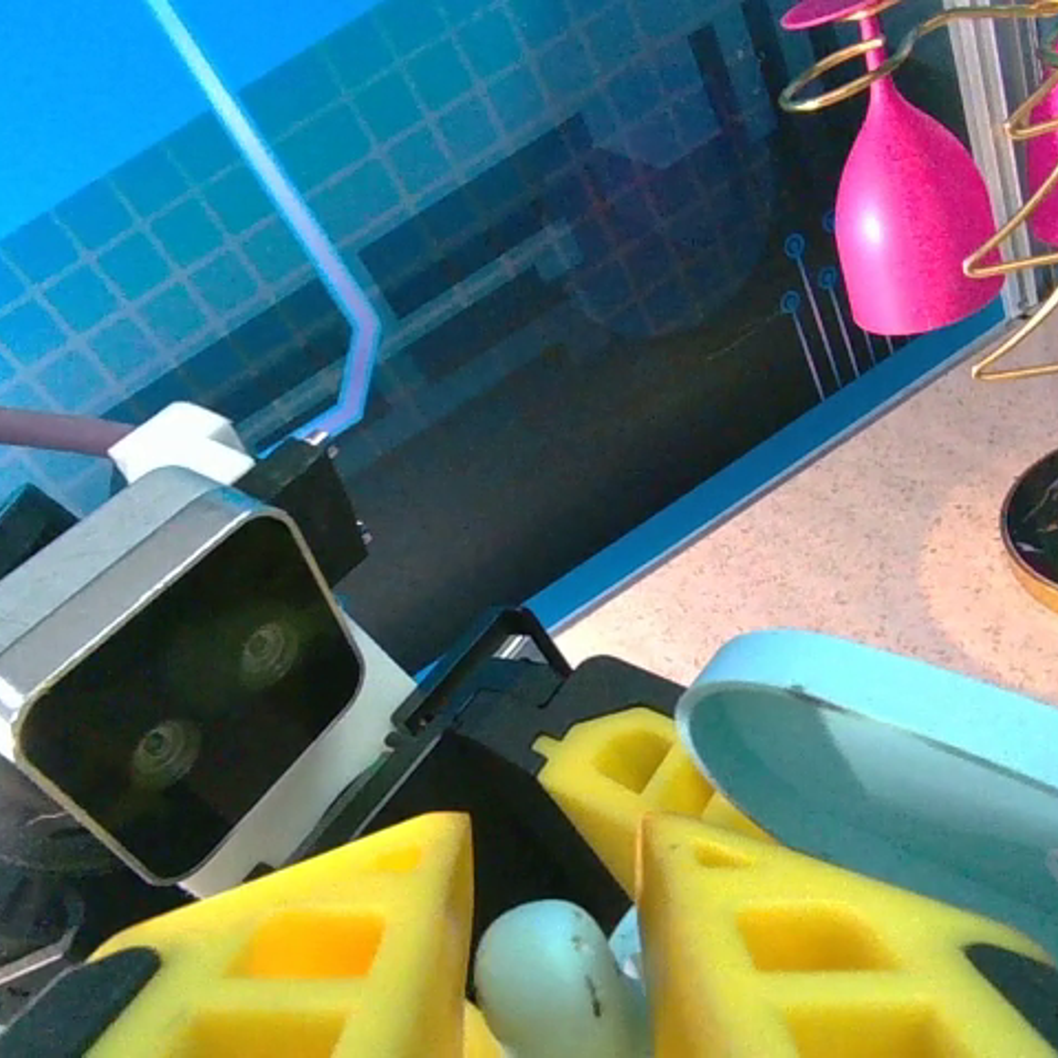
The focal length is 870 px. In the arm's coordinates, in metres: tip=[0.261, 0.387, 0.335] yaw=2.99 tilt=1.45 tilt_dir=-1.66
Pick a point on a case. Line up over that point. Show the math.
Case: at (935, 794)
Going straight down, the gripper lands: below the picture
Error right in the picture ≈ 0.039 m
Error up in the picture ≈ 0.002 m
Picture right, in the arm's axes = (cos(yaw), sin(yaw)) = (cos(2.99), sin(2.99)) = (-0.989, 0.151)
Picture up, in the arm's axes = (-sin(yaw), cos(yaw)) = (-0.151, -0.989)
Move = error right × picture right + error up × picture up = 0.039 × (-0.989, 0.151) + 0.002 × (-0.151, -0.989) = (-0.039, 0.004) m
New position = tip + move = (0.261, 0.387) + (-0.039, 0.004) = (0.222, 0.391) m
Distance to move = √((-0.039)² + 0.004²) = 0.039 m
Already lined up (within 0.02 m)? 0.039 ≥ 0.02, so no
